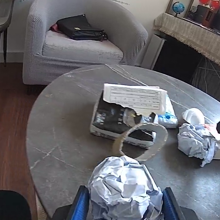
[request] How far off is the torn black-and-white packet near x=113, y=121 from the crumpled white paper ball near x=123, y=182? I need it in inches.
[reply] 4.4 in
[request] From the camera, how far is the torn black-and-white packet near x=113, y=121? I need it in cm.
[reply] 21.1 cm
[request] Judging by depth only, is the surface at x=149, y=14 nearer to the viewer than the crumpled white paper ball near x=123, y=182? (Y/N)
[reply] N
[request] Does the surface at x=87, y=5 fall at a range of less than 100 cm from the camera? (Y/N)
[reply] N
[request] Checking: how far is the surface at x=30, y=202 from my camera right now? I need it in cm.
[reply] 59.3 cm
